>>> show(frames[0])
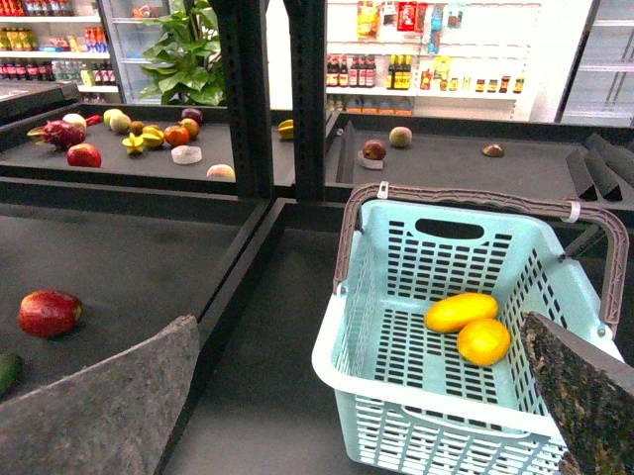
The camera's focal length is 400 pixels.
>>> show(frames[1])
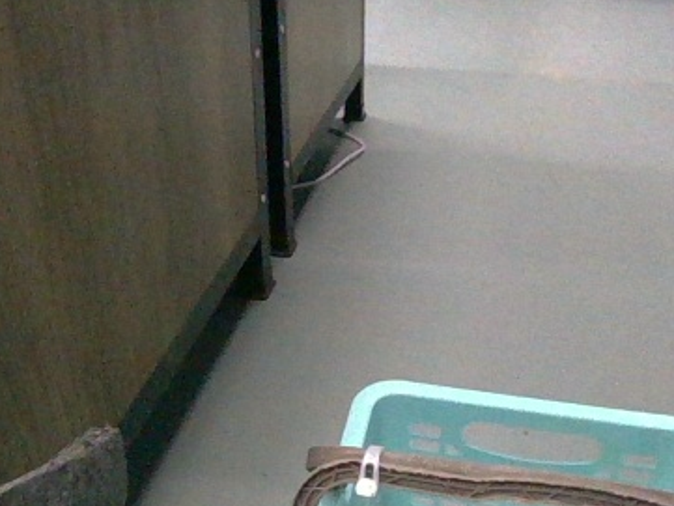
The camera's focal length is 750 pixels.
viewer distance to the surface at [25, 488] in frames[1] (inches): 3
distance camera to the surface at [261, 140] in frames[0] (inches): 36
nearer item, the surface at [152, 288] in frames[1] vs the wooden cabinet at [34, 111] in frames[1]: wooden cabinet at [34, 111] in frames[1]
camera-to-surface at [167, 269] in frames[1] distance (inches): 30
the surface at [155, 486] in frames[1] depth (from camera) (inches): 30
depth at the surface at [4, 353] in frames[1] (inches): 19
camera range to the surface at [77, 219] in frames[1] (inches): 22
